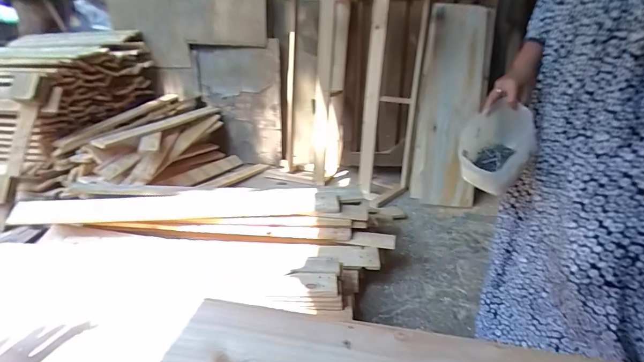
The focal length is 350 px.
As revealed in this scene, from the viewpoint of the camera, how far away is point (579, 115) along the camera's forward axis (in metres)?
0.73

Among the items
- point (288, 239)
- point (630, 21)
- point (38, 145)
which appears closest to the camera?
point (630, 21)

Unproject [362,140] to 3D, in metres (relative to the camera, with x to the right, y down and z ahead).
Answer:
(0.318, -0.314, 2.726)

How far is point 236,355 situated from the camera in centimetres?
45.3

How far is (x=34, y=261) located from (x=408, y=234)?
1.63m

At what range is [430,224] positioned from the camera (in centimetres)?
199.1

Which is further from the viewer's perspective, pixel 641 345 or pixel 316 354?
pixel 641 345

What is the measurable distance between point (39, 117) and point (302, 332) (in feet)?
7.61

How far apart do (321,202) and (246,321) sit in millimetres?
947

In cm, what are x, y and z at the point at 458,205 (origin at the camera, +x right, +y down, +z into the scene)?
(89.2, 15.9, 229.2)

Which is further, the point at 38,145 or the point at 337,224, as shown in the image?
the point at 38,145

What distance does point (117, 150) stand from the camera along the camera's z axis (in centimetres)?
210.4

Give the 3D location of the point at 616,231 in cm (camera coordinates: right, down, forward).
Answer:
(55.0, 9.4, 65.7)

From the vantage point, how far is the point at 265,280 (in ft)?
4.45

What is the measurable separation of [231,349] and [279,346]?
0.204 ft

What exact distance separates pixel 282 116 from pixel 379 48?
116.7 centimetres

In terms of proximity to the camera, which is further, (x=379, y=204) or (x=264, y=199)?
(x=379, y=204)

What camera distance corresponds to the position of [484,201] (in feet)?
7.35

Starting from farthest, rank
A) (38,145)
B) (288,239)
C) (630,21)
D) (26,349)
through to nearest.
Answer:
(38,145) > (288,239) > (630,21) > (26,349)

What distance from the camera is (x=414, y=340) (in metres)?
0.49

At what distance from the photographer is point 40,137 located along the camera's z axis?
6.776ft

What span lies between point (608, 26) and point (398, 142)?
1.98 metres

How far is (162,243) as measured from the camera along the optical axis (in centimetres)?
139.4
